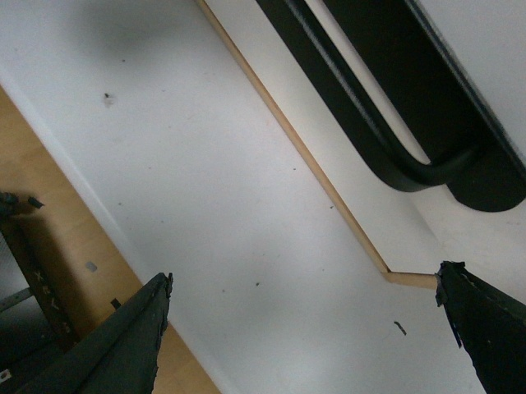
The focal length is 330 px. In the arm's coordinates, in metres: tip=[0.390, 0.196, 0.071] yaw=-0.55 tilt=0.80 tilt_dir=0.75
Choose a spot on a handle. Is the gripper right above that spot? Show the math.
Handle: pixel (291, 16)
Spot straight below the gripper: (217, 277)
Offset right in the picture ≈ -0.002 m
Offset up in the picture ≈ 0.088 m
Picture right, in the arm's axes = (cos(yaw), sin(yaw)) = (cos(-0.55), sin(-0.55)) = (0.853, -0.523)
Picture up, in the arm's axes = (-sin(yaw), cos(yaw)) = (0.523, 0.853)
Move = offset right × picture right + offset up × picture up = -0.002 × (0.853, -0.523) + 0.088 × (0.523, 0.853) = (0.044, 0.076) m
New position = tip + move = (0.390, 0.196) + (0.044, 0.076) = (0.434, 0.272) m
Length of the move = √(0.044² + 0.076²) = 0.088 m
Lined up (within 0.02 m)? 0.088 ≥ 0.02, so no
